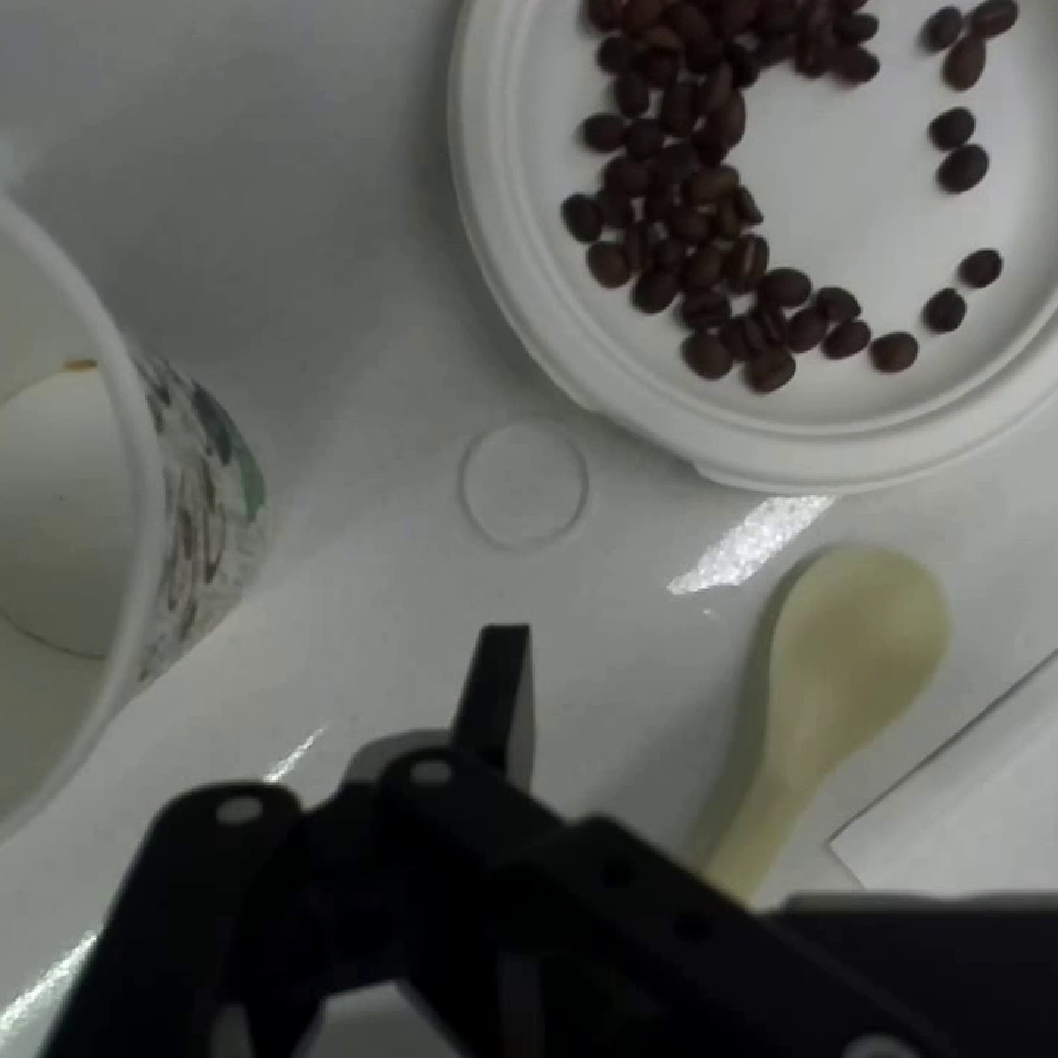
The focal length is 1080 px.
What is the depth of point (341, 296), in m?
0.229
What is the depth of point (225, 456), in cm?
18.0
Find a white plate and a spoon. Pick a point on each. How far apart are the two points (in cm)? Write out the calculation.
White plate: at (833, 159), depth ≈ 23.5 cm
Spoon: at (860, 619), depth ≈ 23.4 cm
Difference across the image ≈ 10.0 cm
Depth difference = 23.5 − 23.4 = 0.1 cm
Total distance = √(difference across the image² + depth difference²) = √(10.0² + 0.1²) = 10.0 cm
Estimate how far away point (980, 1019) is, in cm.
8.3
